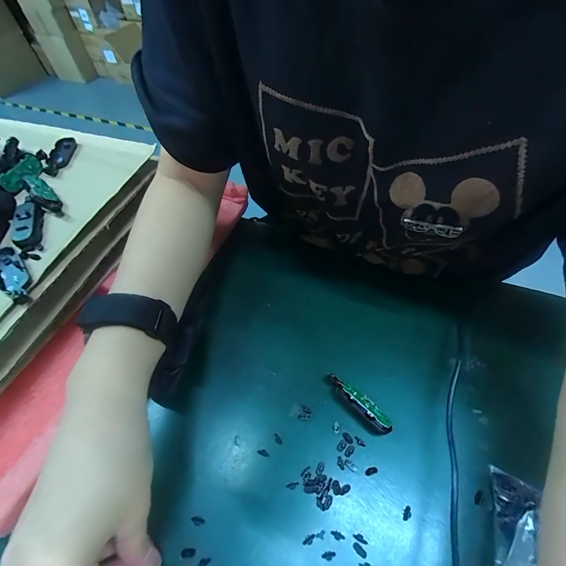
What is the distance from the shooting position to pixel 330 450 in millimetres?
218

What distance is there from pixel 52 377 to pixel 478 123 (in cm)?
33.7

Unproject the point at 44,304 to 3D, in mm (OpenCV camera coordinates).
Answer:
(-183, 16, 226)

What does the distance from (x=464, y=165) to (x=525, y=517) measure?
214 mm

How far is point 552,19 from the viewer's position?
0.12m

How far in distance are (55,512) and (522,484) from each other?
10.73 inches

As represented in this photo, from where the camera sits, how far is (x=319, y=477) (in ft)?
0.68

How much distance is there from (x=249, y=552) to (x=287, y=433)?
7.2 cm

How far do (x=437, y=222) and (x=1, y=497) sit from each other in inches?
12.59

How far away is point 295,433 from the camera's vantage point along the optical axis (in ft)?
0.74

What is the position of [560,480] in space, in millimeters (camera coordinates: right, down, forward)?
(144, 102, 153)

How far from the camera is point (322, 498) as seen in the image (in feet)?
0.66

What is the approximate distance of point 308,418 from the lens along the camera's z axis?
0.23 meters

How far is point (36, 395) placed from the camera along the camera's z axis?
9.02 inches

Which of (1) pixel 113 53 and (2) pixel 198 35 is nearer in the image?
(2) pixel 198 35

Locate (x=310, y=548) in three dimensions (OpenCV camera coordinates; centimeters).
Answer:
(1.7, 16.7, 18.5)

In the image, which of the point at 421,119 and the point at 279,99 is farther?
the point at 279,99

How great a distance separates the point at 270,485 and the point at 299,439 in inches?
1.40

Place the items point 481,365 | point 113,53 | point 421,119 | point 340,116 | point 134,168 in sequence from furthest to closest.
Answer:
1. point 113,53
2. point 134,168
3. point 481,365
4. point 340,116
5. point 421,119

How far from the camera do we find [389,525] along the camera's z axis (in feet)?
0.63

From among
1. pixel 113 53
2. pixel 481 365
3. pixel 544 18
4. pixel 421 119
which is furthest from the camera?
pixel 113 53

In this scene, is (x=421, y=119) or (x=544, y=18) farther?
(x=421, y=119)

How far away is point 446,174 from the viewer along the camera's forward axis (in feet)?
0.55
